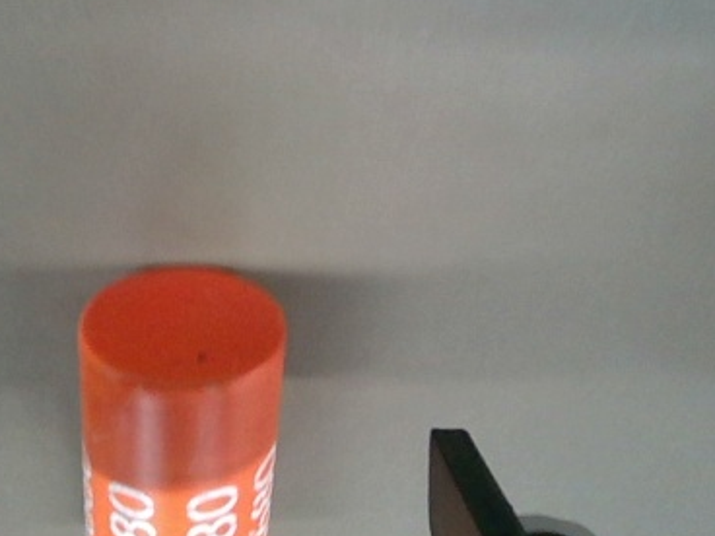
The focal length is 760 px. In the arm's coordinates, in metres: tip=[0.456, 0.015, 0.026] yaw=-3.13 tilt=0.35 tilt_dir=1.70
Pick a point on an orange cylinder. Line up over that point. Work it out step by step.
Orange cylinder: at (181, 344)
Going straight down, the gripper lands at: (211, 448)
Error right in the picture ≈ -0.005 m
Error up in the picture ≈ 0.024 m
Picture right, in the arm's axes = (cos(yaw), sin(yaw)) = (cos(-3.13), sin(-3.13)) = (-1.000, -0.012)
Picture up, in the arm's axes = (-sin(yaw), cos(yaw)) = (0.012, -1.000)
Move = error right · picture right + error up · picture up = -0.005 · (-1.000, -0.012) + 0.024 · (0.012, -1.000) = (0.005, -0.024) m
Target = tip + move = (0.456, 0.015) + (0.005, -0.024) = (0.461, -0.009) m
Distance to move = √(0.005² + (-0.024)²) = 0.025 m
Already lined up (within 0.02 m)? 0.025 ≥ 0.02, so no
